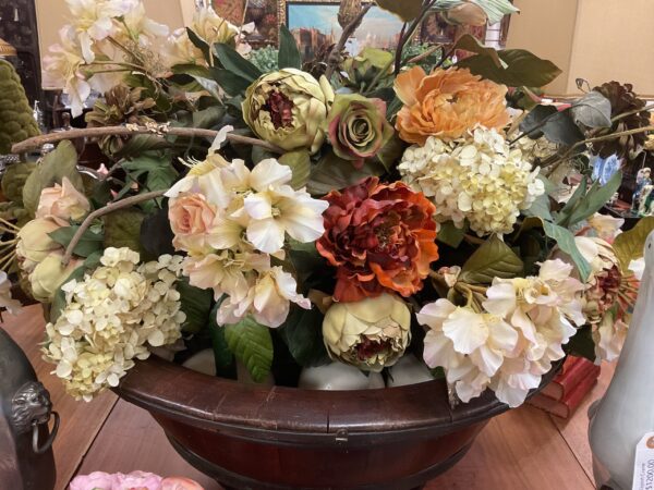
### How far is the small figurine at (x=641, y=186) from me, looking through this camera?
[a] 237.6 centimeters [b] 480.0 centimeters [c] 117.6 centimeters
a

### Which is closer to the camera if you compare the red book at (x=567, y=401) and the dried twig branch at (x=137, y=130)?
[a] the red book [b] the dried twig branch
b

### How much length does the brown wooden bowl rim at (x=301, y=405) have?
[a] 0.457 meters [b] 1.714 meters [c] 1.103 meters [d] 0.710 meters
a

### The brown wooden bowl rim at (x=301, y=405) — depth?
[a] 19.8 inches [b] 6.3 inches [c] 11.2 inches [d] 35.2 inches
d

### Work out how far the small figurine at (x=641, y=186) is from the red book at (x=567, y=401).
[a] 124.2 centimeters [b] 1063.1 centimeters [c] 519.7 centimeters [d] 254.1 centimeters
a

